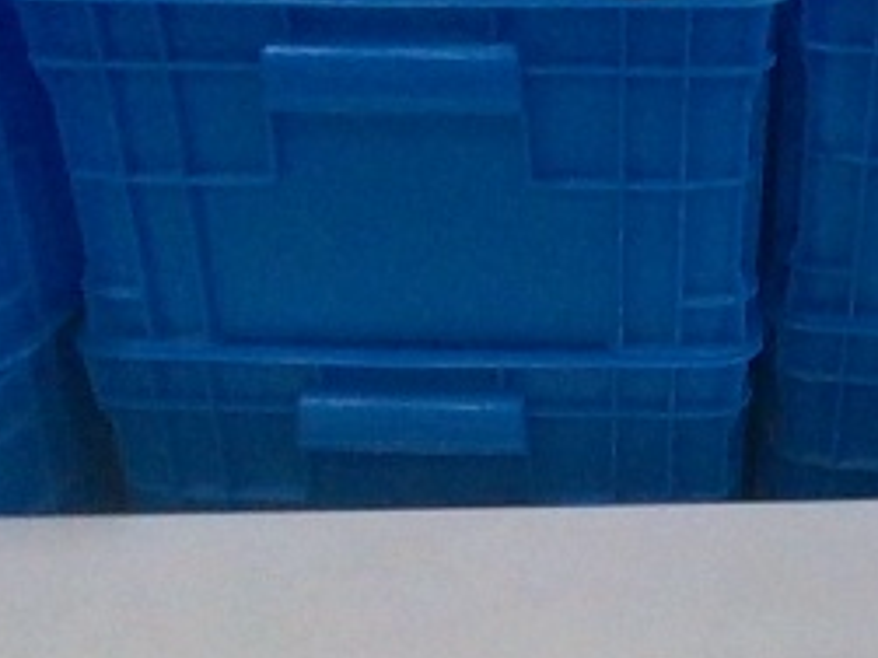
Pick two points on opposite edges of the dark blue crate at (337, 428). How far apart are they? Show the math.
Physical size: about 28.9 cm
Edge pixels: (117, 428), (743, 428)
Apparent size = 743 - 117 = 626 px
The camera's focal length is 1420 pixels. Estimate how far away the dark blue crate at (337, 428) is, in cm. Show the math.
Distance from the camera = focal length * physical size / apparent size = 1420 * 28.9 / 626 = 65.6 cm
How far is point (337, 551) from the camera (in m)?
0.585
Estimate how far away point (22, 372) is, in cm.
61.2
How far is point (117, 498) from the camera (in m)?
0.701
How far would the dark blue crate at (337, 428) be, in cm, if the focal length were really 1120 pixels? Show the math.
Distance from the camera = focal length * physical size / apparent size = 1120 * 28.9 / 626 = 51.7 cm
